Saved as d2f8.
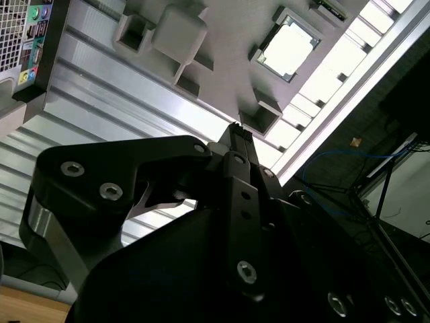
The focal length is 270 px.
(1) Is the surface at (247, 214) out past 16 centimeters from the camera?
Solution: no
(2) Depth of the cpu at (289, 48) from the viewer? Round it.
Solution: 29 centimeters or so.
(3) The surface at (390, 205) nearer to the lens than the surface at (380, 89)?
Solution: no
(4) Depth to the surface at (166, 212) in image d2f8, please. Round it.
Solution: About 45 centimeters.
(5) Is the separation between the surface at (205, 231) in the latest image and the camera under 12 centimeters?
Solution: yes
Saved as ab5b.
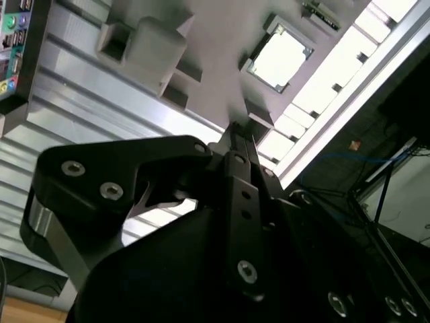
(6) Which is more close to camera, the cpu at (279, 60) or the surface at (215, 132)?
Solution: Looks like the cpu at (279, 60).
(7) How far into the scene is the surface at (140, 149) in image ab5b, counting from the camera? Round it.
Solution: 10 centimeters from the camera.
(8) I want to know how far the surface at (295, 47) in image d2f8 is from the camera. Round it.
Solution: The camera is 29 centimeters from the surface at (295, 47) in image d2f8.
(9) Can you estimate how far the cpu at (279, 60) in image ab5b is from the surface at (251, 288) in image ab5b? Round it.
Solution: My estimate is 26 centimeters.
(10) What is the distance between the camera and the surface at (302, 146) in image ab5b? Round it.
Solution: 35 centimeters.
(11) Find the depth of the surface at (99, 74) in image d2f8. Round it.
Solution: Depth: 32 centimeters.
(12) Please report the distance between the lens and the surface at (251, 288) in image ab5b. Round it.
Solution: Maybe 6 centimeters.
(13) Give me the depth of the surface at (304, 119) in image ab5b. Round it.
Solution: 33 centimeters from the camera.
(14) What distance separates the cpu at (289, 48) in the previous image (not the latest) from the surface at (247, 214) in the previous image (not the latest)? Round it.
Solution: The distance is about 25 centimeters.
